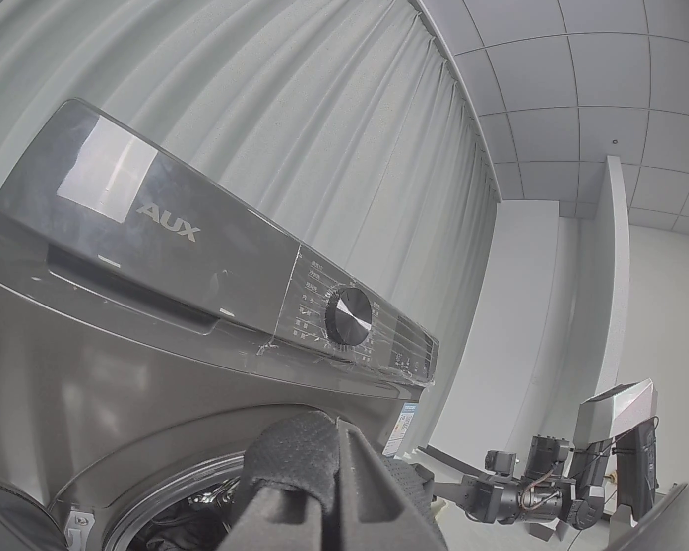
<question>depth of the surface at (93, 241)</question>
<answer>10.7 centimetres.</answer>
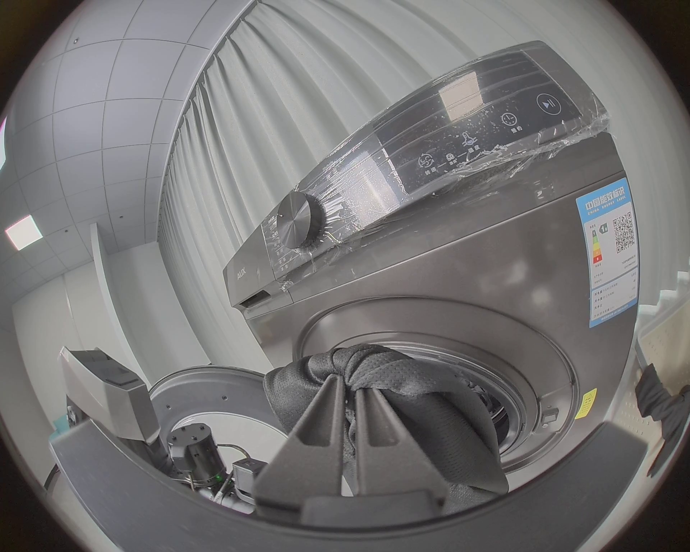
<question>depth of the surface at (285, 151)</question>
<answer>79.4 centimetres.</answer>
